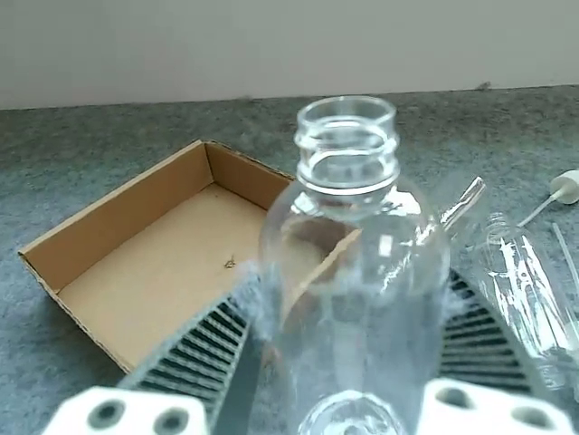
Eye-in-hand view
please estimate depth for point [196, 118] 17.1 inches.
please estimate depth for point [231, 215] 12.6 inches.
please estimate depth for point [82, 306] 10.3 inches.
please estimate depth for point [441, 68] 17.4 inches.
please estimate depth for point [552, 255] 11.2 inches.
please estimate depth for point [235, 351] 3.9 inches.
